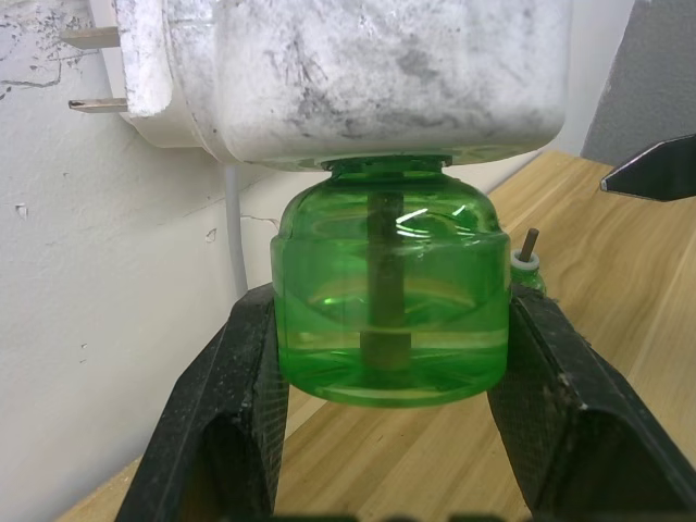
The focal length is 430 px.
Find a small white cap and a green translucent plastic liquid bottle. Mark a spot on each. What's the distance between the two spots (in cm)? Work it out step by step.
Small white cap: pixel (533, 263), depth ~ 30.4 cm
Green translucent plastic liquid bottle: pixel (389, 252), depth ~ 6.1 cm
Difference in the image plane ~ 12.6 cm
Depth difference = 30.4 - 6.1 = 24.3 cm
Straight-line distance = sqrt(difference in the image plane**2 + depth difference**2) = sqrt(12.6**2 + 24.3**2) = 27.4 cm
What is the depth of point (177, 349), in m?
0.243
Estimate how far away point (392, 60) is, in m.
0.052
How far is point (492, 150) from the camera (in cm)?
6.2
